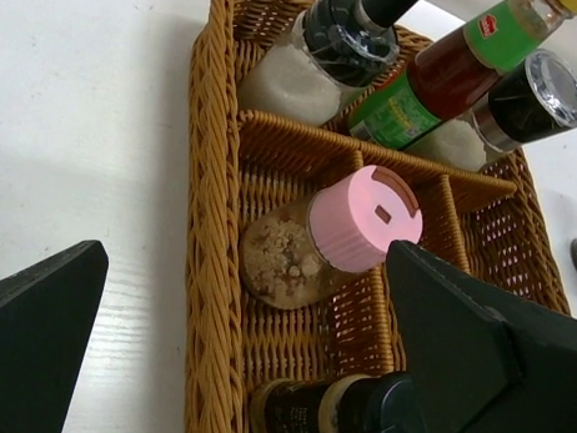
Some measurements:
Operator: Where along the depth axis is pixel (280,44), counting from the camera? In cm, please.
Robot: 30.4
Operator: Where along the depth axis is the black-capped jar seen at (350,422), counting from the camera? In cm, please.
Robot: 20.4
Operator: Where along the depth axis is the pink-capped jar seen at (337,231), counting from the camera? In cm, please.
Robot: 23.5
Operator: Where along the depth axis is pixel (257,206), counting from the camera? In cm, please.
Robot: 33.4
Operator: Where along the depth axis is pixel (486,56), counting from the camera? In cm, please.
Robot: 29.9
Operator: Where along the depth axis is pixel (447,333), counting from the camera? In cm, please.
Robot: 10.4
